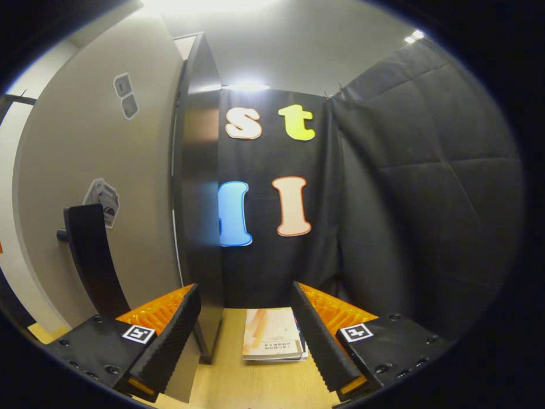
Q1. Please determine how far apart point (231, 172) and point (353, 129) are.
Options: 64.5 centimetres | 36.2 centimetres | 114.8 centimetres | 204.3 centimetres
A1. 64.5 centimetres

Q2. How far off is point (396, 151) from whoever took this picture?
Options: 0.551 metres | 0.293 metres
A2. 0.551 metres

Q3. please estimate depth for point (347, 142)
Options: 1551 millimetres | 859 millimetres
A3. 859 millimetres

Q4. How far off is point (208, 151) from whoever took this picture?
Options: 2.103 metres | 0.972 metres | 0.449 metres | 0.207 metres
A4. 0.449 metres

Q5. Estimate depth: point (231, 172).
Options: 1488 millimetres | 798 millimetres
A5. 798 millimetres

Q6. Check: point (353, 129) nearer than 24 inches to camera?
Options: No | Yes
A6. No

